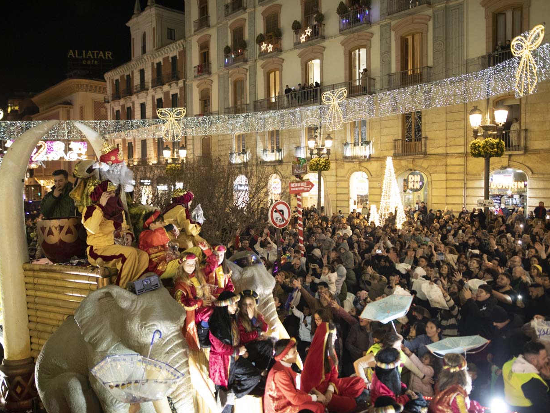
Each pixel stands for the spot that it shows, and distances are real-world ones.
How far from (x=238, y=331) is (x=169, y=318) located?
972mm

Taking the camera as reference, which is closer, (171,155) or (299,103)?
(171,155)

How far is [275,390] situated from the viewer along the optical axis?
4.62m

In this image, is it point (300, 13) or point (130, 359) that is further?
point (300, 13)

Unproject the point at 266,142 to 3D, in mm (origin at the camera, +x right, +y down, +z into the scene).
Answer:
(-509, -4106, 30363)

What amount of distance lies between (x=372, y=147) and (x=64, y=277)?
70.5 feet

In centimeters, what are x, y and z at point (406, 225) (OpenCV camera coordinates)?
(433, 63, 1551)

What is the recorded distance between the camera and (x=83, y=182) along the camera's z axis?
17.8 ft

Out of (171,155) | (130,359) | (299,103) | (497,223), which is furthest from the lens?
(299,103)

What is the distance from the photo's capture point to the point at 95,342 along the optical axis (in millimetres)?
4068

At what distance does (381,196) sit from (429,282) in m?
14.9

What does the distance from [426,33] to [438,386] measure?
21087 mm

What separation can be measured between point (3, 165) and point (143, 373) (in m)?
3.03

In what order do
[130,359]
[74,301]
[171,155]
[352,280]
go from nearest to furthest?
1. [130,359]
2. [74,301]
3. [352,280]
4. [171,155]

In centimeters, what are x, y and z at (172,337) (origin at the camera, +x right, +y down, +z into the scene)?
(-88, 112, 412)

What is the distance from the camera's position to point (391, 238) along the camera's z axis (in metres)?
13.2

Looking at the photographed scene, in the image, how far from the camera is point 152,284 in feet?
14.0

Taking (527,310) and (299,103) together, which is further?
(299,103)

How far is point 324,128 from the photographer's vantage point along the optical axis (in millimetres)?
26303

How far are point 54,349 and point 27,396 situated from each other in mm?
1337

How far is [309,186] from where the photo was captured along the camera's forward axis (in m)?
11.3

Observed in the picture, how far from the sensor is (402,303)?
539 cm

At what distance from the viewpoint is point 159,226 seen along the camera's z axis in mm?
5282
